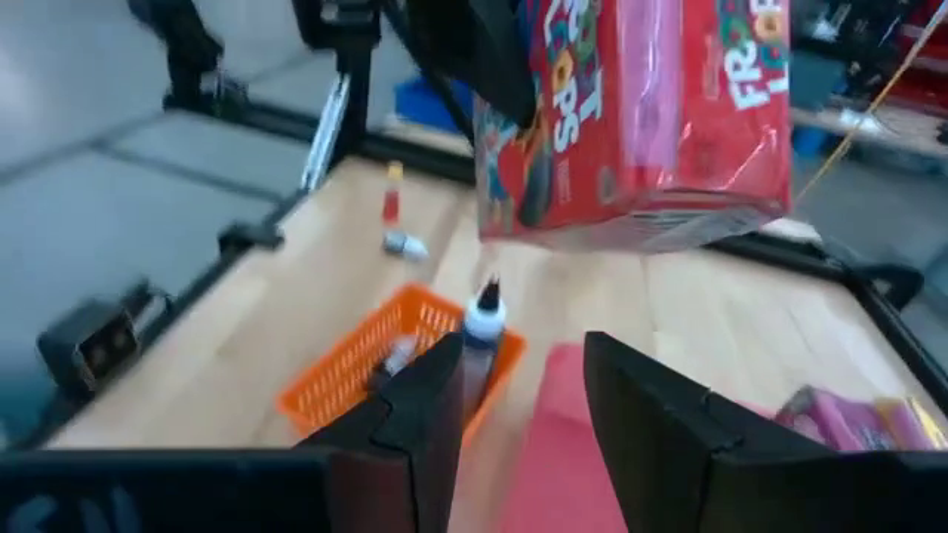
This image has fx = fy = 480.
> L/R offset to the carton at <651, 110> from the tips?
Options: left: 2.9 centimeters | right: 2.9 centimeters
right: 2.9 centimeters
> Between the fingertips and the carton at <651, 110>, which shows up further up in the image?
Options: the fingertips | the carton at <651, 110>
the carton at <651, 110>
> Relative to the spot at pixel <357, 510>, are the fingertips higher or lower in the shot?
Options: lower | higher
higher
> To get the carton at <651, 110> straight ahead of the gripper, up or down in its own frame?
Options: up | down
up
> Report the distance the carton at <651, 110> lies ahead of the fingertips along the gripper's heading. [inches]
0.7 inches
